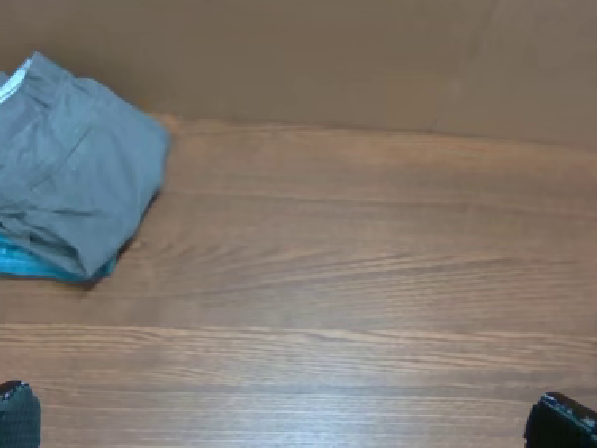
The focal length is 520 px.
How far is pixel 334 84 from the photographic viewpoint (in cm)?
80.3

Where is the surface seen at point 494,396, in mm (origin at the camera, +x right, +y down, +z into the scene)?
(239, 210, 630)

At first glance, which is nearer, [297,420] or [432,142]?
[297,420]

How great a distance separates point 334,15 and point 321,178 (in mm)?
235

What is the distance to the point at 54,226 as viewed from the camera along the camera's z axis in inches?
23.27

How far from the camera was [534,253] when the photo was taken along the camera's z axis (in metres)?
0.78

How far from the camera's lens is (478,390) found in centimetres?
63.1

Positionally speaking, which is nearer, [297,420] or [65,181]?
[297,420]

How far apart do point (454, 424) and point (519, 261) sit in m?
0.28

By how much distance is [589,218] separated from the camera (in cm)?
84.3

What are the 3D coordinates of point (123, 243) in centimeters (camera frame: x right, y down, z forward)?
(-21.7, 2.5, 63.1)

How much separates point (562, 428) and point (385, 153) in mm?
793

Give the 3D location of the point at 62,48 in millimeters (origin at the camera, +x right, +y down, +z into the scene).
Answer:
(-330, -245, 711)

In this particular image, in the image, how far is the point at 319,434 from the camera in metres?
0.57

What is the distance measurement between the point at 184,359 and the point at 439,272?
0.37 metres

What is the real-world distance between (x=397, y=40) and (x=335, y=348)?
441 mm

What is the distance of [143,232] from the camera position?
2.260ft

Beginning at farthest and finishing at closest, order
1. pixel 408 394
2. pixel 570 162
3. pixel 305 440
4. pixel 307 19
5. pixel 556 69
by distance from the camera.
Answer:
pixel 570 162
pixel 556 69
pixel 307 19
pixel 408 394
pixel 305 440

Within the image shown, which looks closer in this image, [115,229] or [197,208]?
[115,229]

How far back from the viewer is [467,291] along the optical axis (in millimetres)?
717

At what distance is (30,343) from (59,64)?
1.314 feet

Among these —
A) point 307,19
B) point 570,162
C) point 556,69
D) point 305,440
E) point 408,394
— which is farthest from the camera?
point 570,162

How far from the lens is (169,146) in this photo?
2.593 ft
